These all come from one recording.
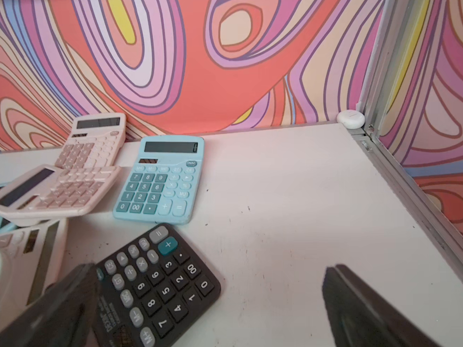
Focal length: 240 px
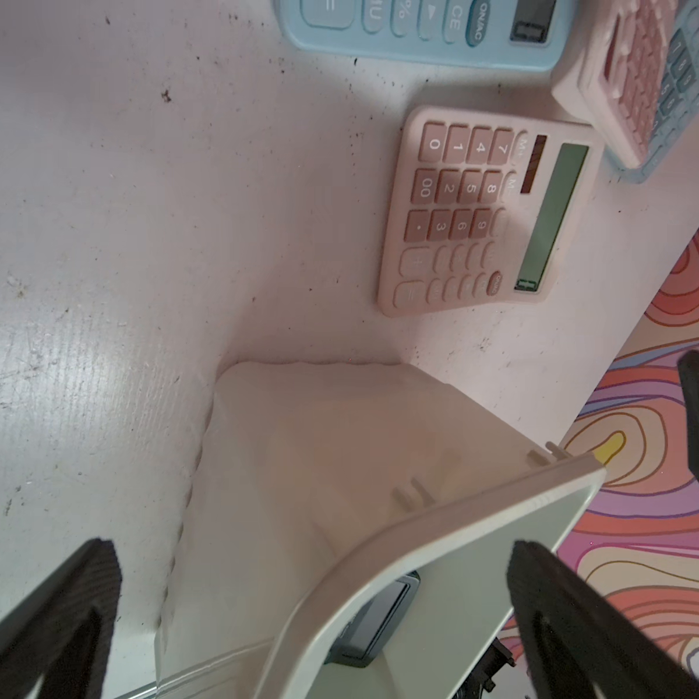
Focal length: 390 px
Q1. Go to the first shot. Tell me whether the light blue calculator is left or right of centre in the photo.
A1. Left.

